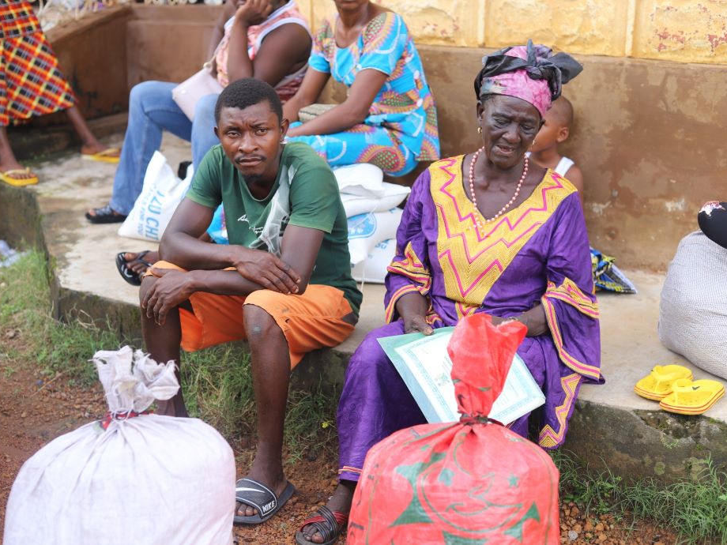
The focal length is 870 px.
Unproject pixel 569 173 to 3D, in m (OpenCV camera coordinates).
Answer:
(0.96, -0.46, 4.03)

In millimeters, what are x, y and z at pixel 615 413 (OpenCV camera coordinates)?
(853, 478, 2942)

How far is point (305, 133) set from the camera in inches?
164

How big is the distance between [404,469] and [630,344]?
1.64 m

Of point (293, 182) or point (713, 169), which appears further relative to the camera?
point (713, 169)

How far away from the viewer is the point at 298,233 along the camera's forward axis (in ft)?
10.0

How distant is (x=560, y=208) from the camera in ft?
9.46

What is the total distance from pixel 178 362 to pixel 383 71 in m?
1.68

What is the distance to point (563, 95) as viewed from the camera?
4.11 m

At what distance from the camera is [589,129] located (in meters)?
4.10

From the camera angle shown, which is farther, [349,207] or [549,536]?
[349,207]

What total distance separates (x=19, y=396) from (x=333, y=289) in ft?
5.55

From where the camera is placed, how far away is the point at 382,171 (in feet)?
14.3

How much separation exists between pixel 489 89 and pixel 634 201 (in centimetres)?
158

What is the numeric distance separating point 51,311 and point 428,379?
2.56 metres

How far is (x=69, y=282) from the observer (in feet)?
13.9

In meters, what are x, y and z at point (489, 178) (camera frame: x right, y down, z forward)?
(0.43, -0.32, 2.98)

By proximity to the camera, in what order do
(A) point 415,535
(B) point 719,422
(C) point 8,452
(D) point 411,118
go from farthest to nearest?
(D) point 411,118, (C) point 8,452, (B) point 719,422, (A) point 415,535

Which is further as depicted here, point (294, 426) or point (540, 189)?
point (294, 426)

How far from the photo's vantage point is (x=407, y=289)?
304cm

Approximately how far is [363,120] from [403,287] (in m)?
1.45

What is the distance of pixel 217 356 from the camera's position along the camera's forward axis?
147 inches

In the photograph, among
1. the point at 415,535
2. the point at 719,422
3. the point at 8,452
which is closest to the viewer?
the point at 415,535
